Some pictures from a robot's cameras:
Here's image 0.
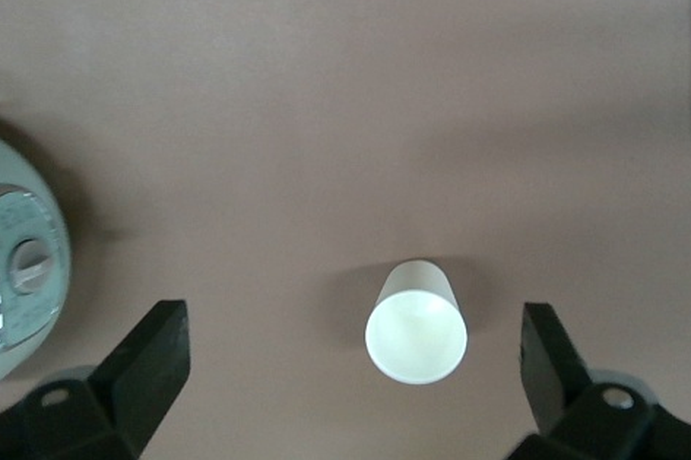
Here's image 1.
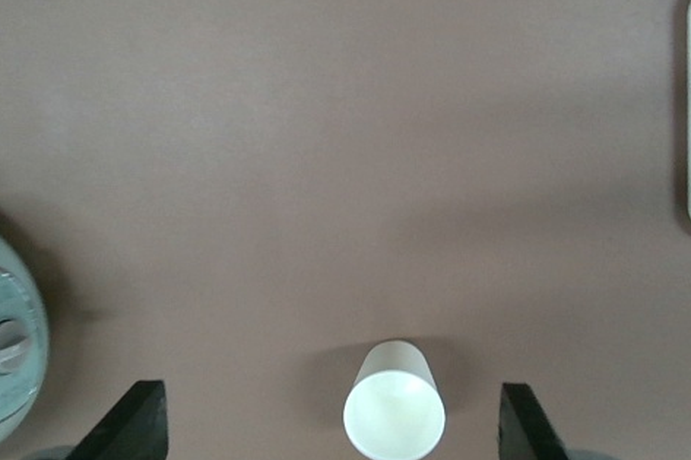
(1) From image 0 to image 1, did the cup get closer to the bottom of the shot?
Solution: Yes
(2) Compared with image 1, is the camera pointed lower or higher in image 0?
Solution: Lower
